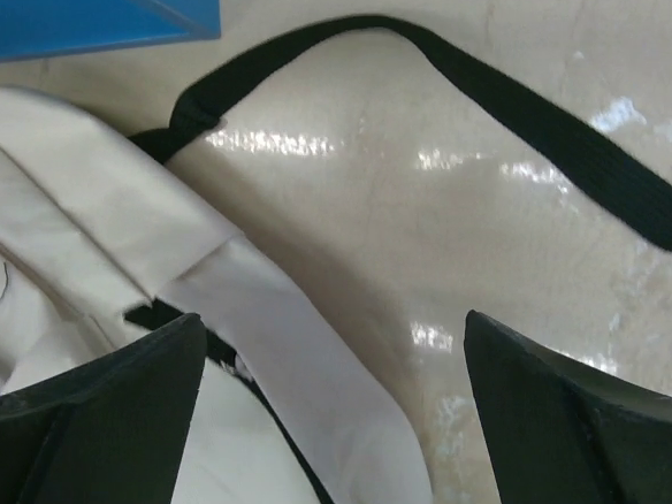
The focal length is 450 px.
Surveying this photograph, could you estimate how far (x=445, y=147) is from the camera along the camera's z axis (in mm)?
240

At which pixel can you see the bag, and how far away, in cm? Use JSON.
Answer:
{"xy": [283, 365], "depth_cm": 18.8}

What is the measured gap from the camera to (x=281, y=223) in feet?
0.89

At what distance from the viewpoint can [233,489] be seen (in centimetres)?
19.7

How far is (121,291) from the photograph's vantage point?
0.679 feet

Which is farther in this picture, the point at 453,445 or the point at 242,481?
the point at 453,445

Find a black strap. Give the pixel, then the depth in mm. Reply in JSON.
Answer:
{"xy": [513, 123], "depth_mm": 228}

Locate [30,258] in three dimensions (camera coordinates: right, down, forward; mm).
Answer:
(-147, 3, 216)

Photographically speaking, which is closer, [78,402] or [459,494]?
[78,402]

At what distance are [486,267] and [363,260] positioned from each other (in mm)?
68

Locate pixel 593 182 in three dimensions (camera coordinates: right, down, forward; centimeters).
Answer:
(12.7, -3.4, 22.2)

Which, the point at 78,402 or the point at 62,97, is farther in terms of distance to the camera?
the point at 62,97

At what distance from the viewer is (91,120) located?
0.787 feet

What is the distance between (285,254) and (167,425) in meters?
0.17

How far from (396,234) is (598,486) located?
190mm

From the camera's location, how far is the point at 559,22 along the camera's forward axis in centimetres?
21.7

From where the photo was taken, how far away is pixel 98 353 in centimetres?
19.4

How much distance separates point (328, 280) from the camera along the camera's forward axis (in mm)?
269

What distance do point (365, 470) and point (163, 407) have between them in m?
0.11
